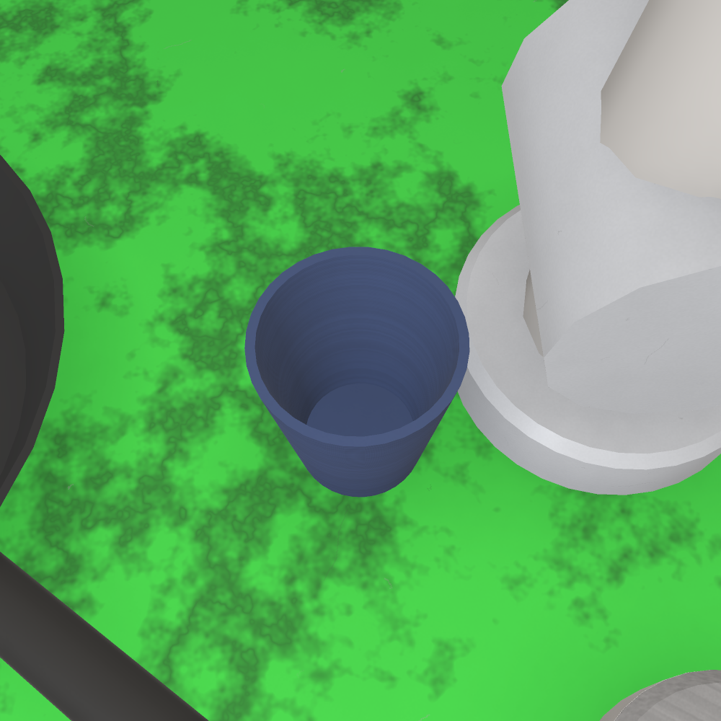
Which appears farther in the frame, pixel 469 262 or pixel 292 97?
pixel 292 97

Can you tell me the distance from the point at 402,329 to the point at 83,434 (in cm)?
12.7

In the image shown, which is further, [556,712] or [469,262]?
[469,262]

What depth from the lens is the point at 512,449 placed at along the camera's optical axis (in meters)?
0.312

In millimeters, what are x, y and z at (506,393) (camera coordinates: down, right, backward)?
(11, 49, -298)

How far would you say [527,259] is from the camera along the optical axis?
12.64 inches

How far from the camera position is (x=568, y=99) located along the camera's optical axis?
23.8cm

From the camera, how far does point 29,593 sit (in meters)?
0.259

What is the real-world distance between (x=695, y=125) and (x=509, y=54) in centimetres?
23.6

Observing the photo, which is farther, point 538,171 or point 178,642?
point 178,642

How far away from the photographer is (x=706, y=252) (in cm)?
20.0

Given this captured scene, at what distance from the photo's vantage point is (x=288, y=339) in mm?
289

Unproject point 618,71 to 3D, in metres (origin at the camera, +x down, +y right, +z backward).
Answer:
(-0.071, 0.063, -0.218)

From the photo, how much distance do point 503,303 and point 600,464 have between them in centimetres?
6.5

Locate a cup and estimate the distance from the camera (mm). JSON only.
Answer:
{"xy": [357, 363], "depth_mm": 323}

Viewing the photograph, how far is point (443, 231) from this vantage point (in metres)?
0.369

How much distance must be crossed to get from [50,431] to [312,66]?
20.2 cm

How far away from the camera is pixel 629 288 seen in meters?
0.206
